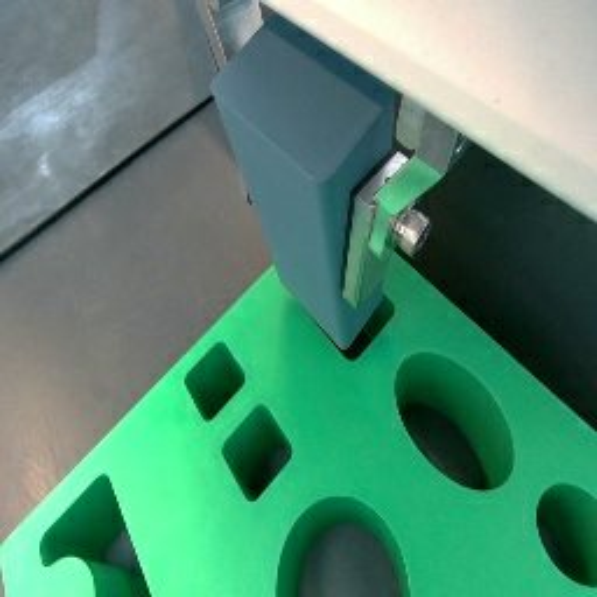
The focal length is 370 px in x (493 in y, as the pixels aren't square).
Q: What depth does the camera see the spot at pixel 558,451 at (centimeters)?
A: 15.0 cm
Q: What distance separates the spot at pixel 96,476 from the camera (centimeters)?
A: 18.3 cm
Q: Which sits further from the lens, the spot at pixel 134,425 or the spot at pixel 199,325?
A: the spot at pixel 199,325
Q: Less than 3 cm between the lens and the spot at pixel 455,71? Return a boolean.
A: false
